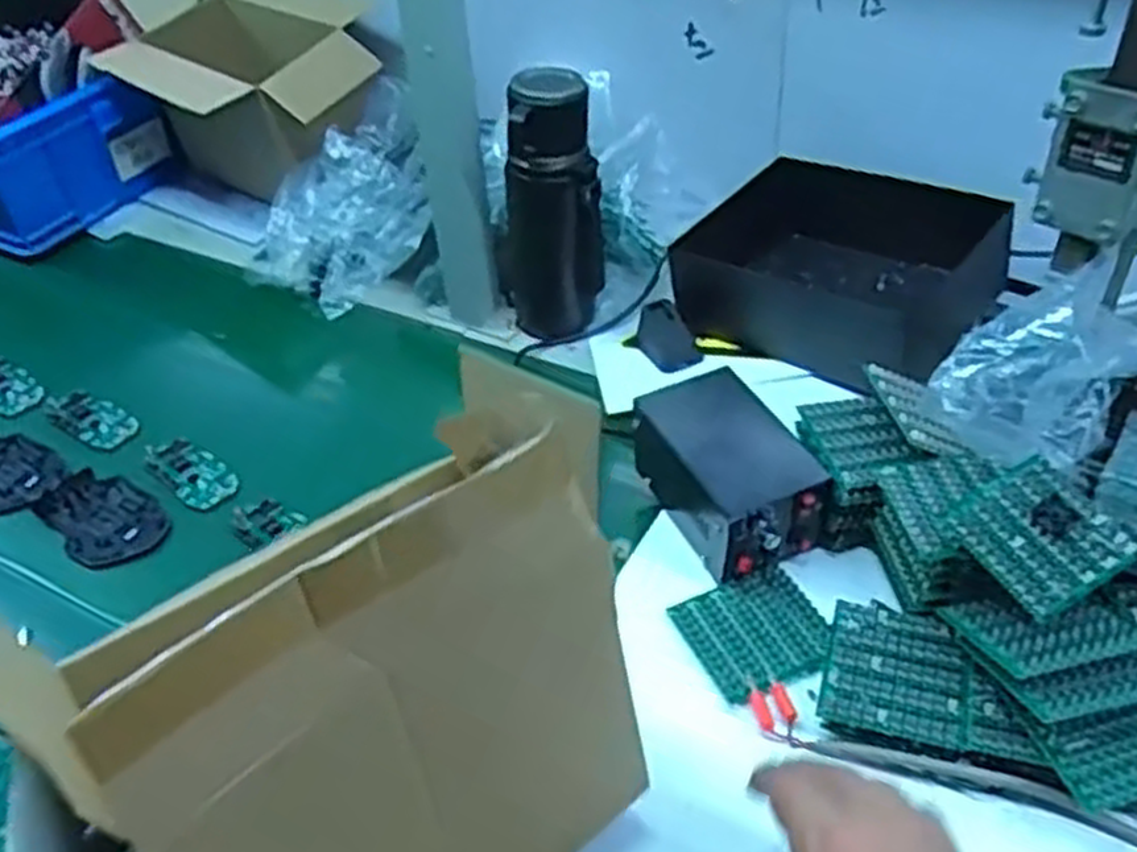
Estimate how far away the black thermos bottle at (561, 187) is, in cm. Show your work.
Endpoints: (551, 67), (556, 340)
Physical span ≈ 23.9 cm
Span in pixels = sqrt((556 - 551)^2 + (340 - 67)^2) = 273 px
Focal length ≈ 1000 px
Distance = focal length * physical span / span in pixels = 1000 * 23.9 / 273 = 87.5 cm
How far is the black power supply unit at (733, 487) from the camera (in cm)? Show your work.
Endpoints: (668, 385), (793, 556)
Physical span ≈ 15.0 cm
Span in pixels = sqrt((793 - 668)^2 + (556 - 385)^2) = 212 px
Distance = focal length * physical span / span in pixels = 1000 * 15.0 / 212 = 70.8 cm
